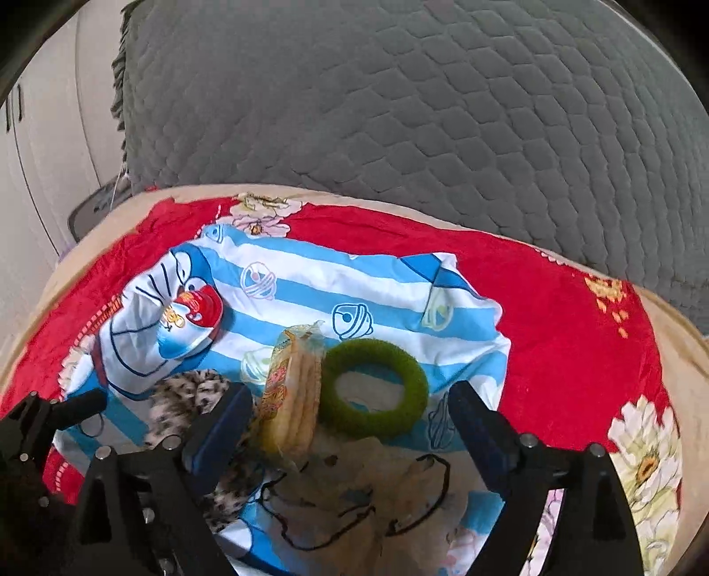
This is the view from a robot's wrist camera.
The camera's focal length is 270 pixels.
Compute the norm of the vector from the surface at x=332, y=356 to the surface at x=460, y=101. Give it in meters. 0.373 m.
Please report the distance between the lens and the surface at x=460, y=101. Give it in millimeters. 275 mm.
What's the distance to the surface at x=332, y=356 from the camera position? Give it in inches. 7.5 in.
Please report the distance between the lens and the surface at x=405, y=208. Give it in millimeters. 391 mm.
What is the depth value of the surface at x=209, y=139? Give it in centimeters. 38.7 cm.
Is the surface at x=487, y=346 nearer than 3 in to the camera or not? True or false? False.
